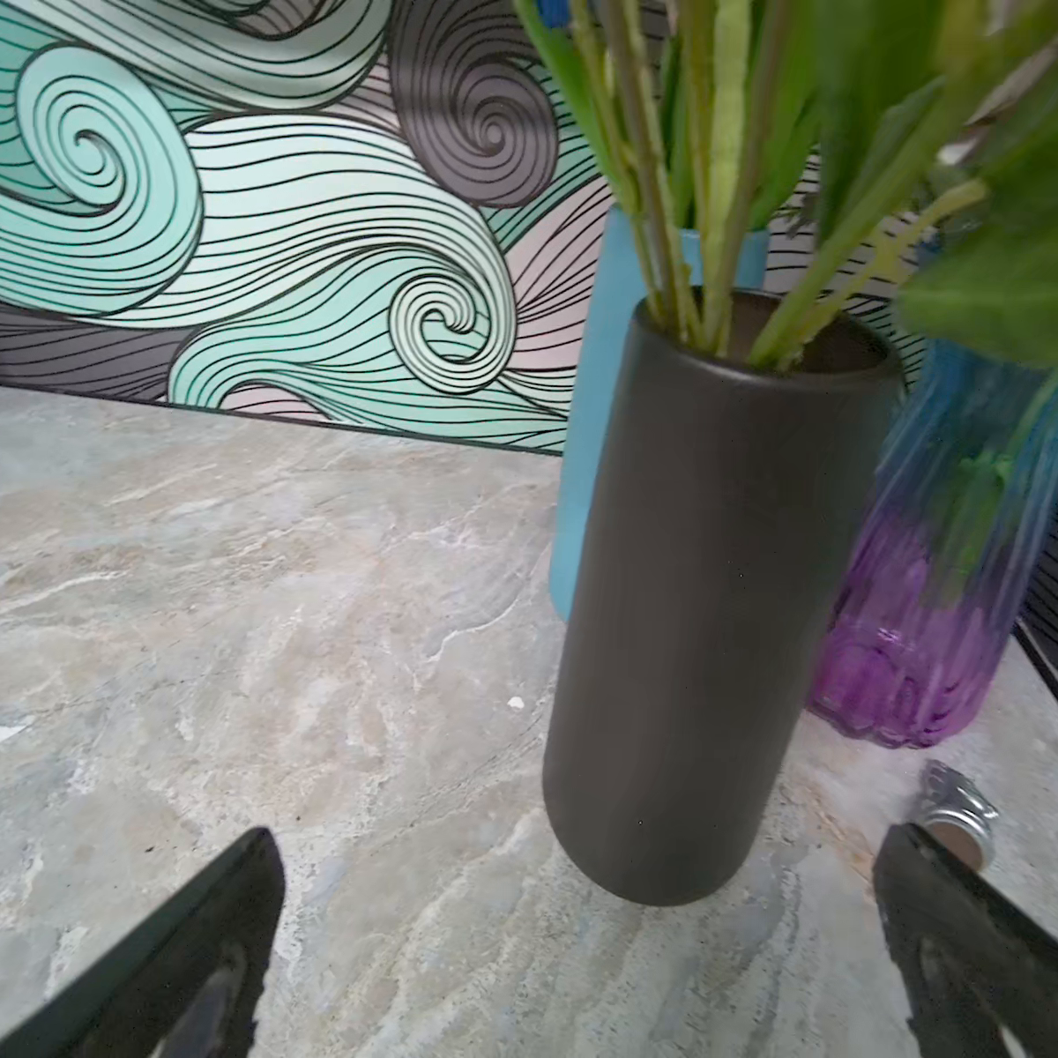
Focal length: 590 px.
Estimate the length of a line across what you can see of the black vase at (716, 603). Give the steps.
Actual span ≈ 7.9 cm
Edges: (578, 574), (825, 627)
Apparent span = √((825 - 578)² + (627 - 574)²) = 253 px
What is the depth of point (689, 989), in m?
0.233
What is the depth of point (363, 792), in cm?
27.8
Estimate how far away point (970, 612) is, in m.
0.278
